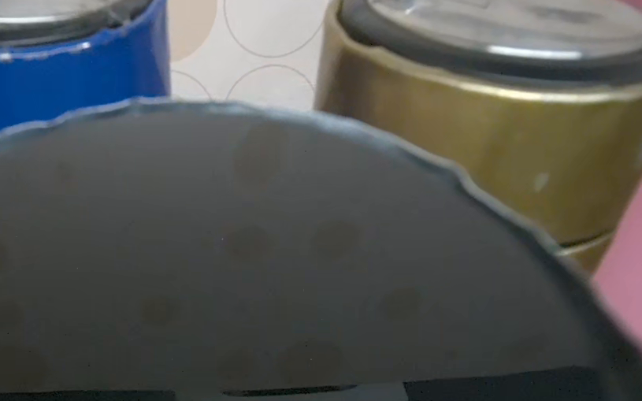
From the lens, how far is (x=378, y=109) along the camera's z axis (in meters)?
0.098

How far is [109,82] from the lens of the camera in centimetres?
9.2

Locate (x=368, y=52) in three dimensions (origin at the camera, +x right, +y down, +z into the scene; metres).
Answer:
(0.007, -0.024, 0.096)

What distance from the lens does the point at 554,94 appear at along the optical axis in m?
0.087

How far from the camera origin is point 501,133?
0.090 metres

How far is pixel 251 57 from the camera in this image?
53.0 cm

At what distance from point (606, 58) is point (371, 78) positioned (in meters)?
0.034

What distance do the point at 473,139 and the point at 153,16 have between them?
62mm

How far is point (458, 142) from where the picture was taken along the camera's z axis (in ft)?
0.306

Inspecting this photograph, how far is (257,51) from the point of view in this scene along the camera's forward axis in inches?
20.85

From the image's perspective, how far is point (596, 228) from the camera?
10.6 centimetres

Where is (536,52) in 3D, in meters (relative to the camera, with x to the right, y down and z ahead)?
(0.031, -0.022, 0.092)

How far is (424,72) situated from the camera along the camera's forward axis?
0.091m

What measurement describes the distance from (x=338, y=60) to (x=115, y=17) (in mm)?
43

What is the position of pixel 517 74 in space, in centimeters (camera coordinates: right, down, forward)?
(2.8, -1.8, 9.0)
